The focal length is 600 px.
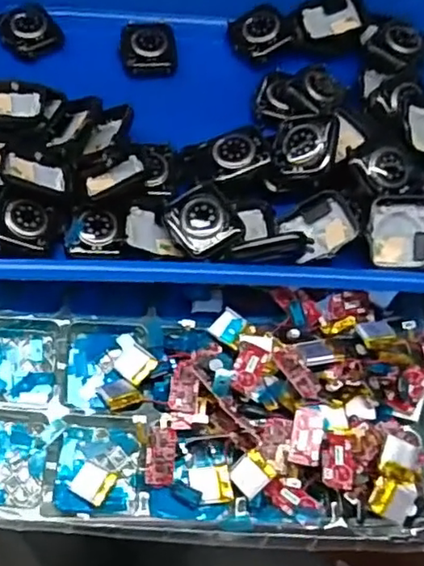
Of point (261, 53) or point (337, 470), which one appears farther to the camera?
point (261, 53)

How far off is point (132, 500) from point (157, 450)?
29 mm

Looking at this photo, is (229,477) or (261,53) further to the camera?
(261,53)

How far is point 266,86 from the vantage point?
1.390 ft

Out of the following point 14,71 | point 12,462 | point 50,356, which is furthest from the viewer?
point 14,71

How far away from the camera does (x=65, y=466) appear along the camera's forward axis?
30.1 cm

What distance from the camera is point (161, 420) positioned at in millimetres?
312

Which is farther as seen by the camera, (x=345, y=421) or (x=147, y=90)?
(x=147, y=90)

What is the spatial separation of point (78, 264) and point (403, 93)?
23.3 centimetres

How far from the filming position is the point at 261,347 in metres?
0.34

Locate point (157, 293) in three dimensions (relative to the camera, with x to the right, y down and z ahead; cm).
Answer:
(-3.3, 0.7, 35.0)

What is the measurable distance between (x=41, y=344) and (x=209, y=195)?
128 millimetres

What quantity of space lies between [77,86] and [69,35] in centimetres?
4.3

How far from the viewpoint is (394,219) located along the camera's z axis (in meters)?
0.37

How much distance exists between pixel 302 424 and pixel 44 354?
146 millimetres

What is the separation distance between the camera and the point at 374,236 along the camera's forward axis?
0.37 metres

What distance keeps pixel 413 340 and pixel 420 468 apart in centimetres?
7.4

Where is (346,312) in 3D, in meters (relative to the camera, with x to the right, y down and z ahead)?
(0.074, 0.018, 0.353)

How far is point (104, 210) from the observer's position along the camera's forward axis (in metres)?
0.35

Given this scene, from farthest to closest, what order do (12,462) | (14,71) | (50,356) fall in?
(14,71) > (50,356) > (12,462)

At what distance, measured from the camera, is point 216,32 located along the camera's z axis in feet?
1.48

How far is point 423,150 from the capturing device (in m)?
0.41

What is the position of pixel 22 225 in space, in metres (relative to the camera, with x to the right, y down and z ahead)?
(-0.107, -0.032, 0.336)
